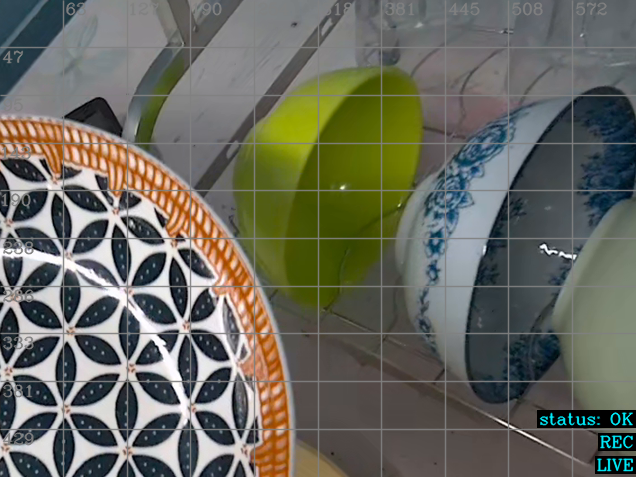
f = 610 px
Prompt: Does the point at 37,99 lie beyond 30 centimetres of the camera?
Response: Yes.

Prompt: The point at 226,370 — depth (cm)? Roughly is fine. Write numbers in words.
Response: Twenty centimetres.

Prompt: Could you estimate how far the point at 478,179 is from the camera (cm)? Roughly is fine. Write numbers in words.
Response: Twenty-five centimetres.

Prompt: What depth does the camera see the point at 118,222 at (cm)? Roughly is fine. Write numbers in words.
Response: Twenty-two centimetres.

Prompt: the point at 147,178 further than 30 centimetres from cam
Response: No.

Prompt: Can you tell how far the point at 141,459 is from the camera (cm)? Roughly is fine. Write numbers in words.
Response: Twenty centimetres.

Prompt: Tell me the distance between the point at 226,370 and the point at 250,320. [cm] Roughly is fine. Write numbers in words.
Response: Two centimetres.

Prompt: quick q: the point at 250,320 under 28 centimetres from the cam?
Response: Yes.

